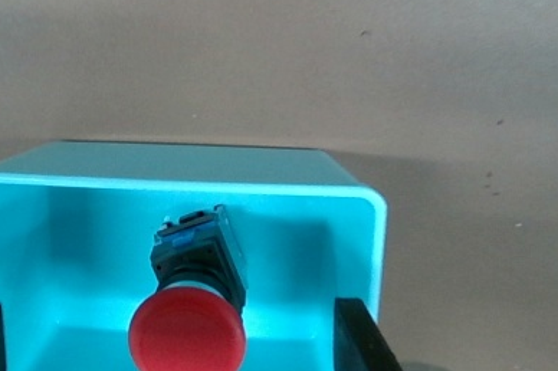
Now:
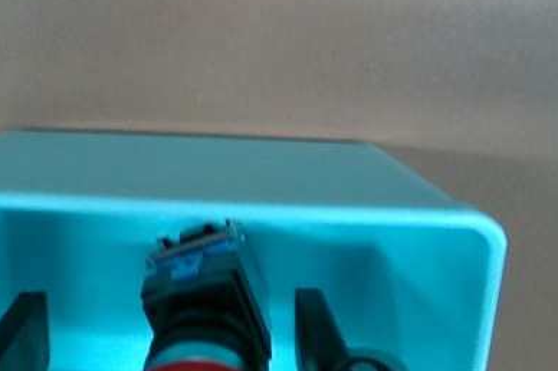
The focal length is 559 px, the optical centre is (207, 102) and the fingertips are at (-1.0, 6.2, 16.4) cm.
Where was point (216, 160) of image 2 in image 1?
[203, 159]
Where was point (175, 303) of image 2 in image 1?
[174, 262]
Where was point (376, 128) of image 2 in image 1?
[324, 138]
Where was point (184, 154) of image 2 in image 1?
[181, 156]
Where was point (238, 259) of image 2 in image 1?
[219, 230]
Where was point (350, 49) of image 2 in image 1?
[303, 80]
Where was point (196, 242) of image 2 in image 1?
[191, 222]
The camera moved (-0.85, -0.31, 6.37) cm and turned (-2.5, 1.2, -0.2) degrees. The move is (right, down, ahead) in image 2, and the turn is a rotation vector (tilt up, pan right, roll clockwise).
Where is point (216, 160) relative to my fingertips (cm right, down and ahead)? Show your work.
Match in image 1: (203, 159)
Lens distortion: small
Without the rotation = (203, 159) rotated by (2.5, -1.2, 0.2) degrees = (191, 134)
Parallax in y = 134 − 160 = -26 px
Pixels from centre = 134 − 102 = 32 px
Depth = (focal length × move down − pixels from centre × move ahead) ÷ parallax = (559 × (-0.31) − 32 × 6.37) ÷ (-26) = (-173.29 − 203.84) ÷ (-26) = -377.13 ÷ (-26) = 14.5 cm
Right of the camera = (x − centre x) × depth ÷ focal length = (216 − 207) × 14.5 ÷ 559 = 0.2 cm
Down from the camera = (y − centre y) × depth ÷ focal length = (160 − 102) × 14.5 ÷ 559 = 1.5 cm
From the fingertips = (right, down, depth) − fingertips = (0.2, 1.5, 14.5) − (-1.0, 6.2, 16.4) = (1.2, -4.7, -1.9) cm
Would the fingertips close on that exact spot? no
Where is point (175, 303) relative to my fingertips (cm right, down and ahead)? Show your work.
Match in image 1: (174, 262)
Lens distortion: small
Without the rotation = (174, 262) rotated by (2.5, -1.2, 0.2) degrees = (162, 236)
Parallax in y = 236 − 303 = -67 px
Pixels from centre = 236 − 102 = 134 px
Depth = (focal length × move down − pixels from centre × move ahead) ÷ parallax = (559 × (-0.31) − 134 × 6.37) ÷ (-67) = (-173.29 − 853.58) ÷ (-67) = -1026.87 ÷ (-67) = 15.3 cm
Right of the camera = (x − centre x) × depth ÷ focal length = (175 − 207) × 15.3 ÷ 559 = -0.9 cm
Down from the camera = (y − centre y) × depth ÷ focal length = (303 − 102) × 15.3 ÷ 559 = 5.5 cm
From the fingertips = (right, down, depth) − fingertips = (-0.9, 5.5, 15.3) − (-1.0, 6.2, 16.4) = (0.1, -0.7, -1.1) cm
Would the fingertips close on that exact spot? yes
